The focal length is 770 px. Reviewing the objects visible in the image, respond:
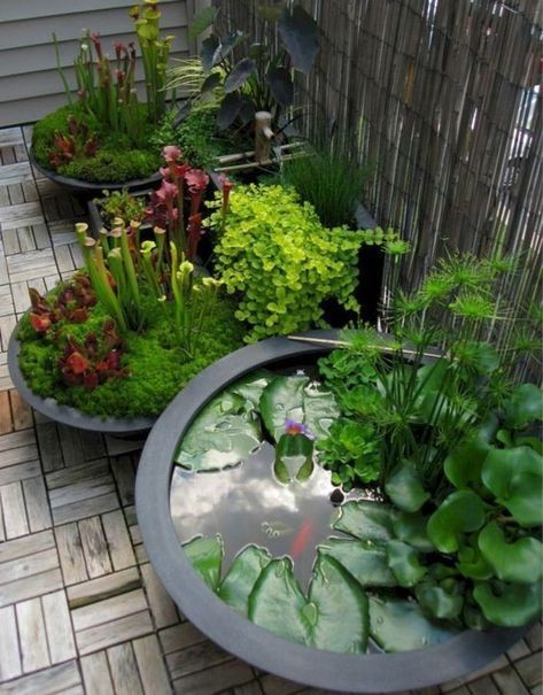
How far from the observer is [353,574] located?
1.80 m

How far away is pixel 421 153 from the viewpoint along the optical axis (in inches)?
87.5

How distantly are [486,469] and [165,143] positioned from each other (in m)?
1.99

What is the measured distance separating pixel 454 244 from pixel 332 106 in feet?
2.68

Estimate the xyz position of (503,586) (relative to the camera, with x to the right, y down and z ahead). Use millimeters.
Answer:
(490, 504, 1629)

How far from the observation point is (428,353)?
2127 millimetres

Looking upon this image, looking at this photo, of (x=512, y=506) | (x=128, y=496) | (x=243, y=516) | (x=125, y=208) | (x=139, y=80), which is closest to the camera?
(x=512, y=506)

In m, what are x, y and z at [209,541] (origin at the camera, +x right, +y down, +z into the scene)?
(-0.15, 0.47, 1.88)

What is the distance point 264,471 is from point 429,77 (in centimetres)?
114

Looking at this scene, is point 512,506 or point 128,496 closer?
point 512,506

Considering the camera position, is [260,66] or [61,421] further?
[260,66]

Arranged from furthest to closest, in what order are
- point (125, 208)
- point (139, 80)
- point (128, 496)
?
point (139, 80) → point (125, 208) → point (128, 496)

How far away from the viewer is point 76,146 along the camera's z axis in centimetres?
314

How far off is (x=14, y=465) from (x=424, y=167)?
1.53m

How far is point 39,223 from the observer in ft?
10.8

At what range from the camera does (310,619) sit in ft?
5.65

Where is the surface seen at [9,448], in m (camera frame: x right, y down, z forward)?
(-0.82, 0.32, 2.43)

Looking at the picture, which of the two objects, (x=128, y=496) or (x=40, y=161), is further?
(x=40, y=161)

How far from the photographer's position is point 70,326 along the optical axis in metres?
2.40

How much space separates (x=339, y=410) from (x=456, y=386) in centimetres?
43

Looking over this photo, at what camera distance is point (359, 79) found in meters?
2.46

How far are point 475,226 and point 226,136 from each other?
1.29m

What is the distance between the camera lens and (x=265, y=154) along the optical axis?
2.82 meters
